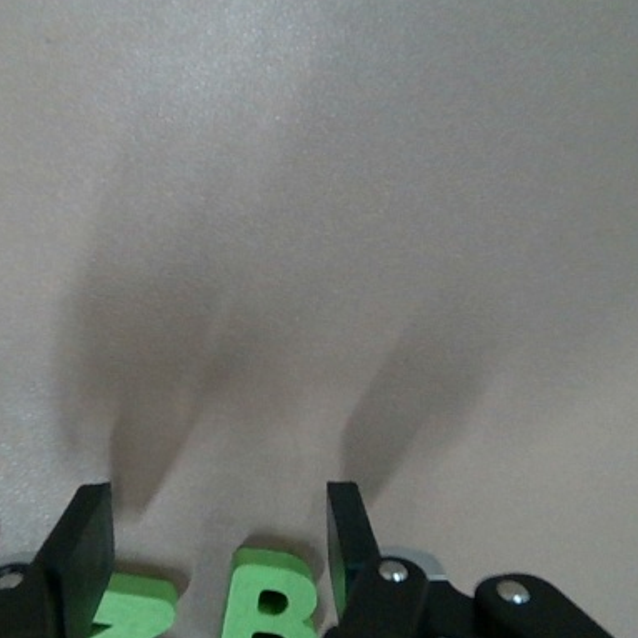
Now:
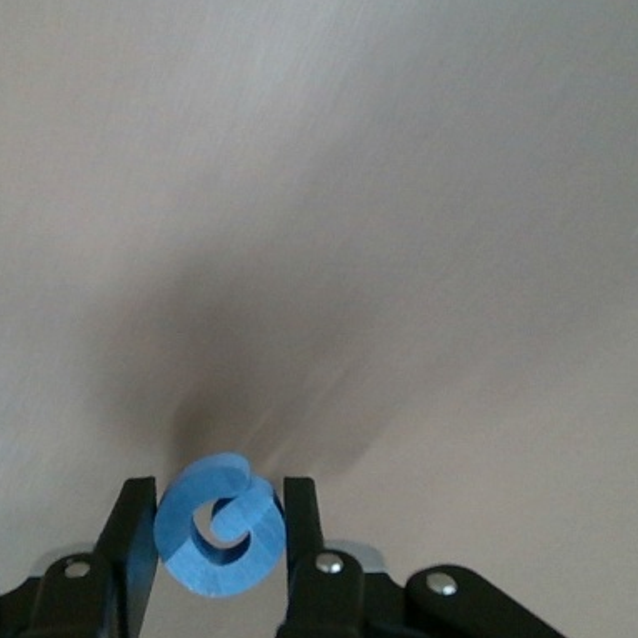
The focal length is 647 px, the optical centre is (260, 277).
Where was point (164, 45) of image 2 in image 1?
out of view
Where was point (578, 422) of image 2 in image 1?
[323, 103]
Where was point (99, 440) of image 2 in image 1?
out of view
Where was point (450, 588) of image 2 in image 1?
on the gripper
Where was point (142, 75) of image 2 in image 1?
out of view
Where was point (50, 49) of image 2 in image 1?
out of view
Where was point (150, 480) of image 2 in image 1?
on the gripper
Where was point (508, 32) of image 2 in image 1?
out of view
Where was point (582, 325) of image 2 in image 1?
out of view
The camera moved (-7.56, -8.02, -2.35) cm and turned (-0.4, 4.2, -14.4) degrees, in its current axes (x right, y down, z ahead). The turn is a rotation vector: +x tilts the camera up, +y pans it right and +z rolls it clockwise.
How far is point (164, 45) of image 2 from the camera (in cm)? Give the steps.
Same point in image 1: out of view, so can't triangulate
Estimated depth ≈ 16.0 cm
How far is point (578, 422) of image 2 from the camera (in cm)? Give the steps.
Same point in image 1: (323, 103)
Lens distortion: small
Without the rotation = (323, 103) rotated by (0.4, -4.2, 14.4) degrees = (318, 115)
Shift in y = 115 − 422 = -307 px
Pixels from centre = 115 − 277 = -162 px
Depth = (focal length × move down − pixels from centre × move ahead) / shift = (647 × (-8.02) − (-162) × (-2.35)) / (-307) = (-5188.94 − 380.7) / (-307) = -5569.64 / (-307) = 18.1 cm
